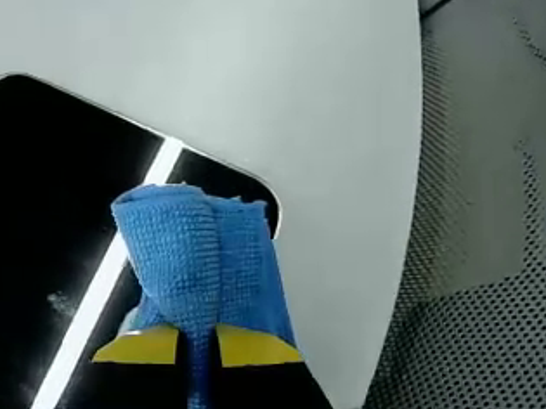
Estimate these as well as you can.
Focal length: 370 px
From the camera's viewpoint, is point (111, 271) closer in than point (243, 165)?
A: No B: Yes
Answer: B
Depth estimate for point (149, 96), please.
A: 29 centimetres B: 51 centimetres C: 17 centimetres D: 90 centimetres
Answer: C
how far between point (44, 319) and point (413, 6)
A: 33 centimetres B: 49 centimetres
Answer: A
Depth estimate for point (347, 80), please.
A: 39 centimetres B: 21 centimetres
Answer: B
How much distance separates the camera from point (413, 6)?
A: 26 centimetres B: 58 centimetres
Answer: A
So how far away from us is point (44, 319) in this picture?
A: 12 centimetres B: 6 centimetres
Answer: A
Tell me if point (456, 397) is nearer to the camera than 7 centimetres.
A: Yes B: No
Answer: B
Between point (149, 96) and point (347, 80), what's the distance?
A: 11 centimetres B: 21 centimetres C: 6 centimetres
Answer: A
